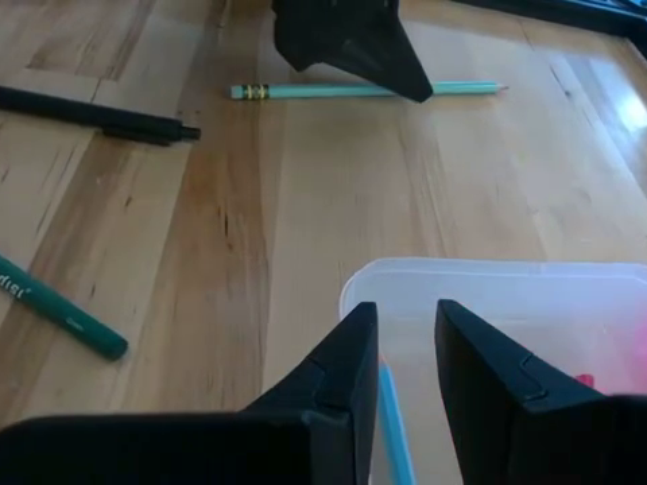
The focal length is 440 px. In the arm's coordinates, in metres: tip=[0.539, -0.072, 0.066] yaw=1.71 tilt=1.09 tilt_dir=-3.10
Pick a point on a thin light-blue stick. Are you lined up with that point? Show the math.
Thin light-blue stick: at (392, 421)
Spot straight below the gripper: (359, 409)
Error right in the image ≈ 0.011 m
Error up in the image ≈ -0.005 m
Image right, in the arm's axes = (cos(yaw), sin(yaw)) = (cos(1.71), sin(1.71)) = (-0.139, 0.990)
Image up, in the arm's axes = (-sin(yaw), cos(yaw)) = (-0.990, -0.139)
Move = error right × image right + error up × image up = 0.011 × (-0.139, 0.990) + (-0.005) × (-0.990, -0.139) = (0.003, 0.012) m
Target = tip + move = (0.539, -0.072) + (0.003, 0.012) = (0.542, -0.060) m
Distance to move = √(0.003² + 0.012²) = 0.012 m
Lined up (within 0.02 m)? 0.012 < 0.02, so yes
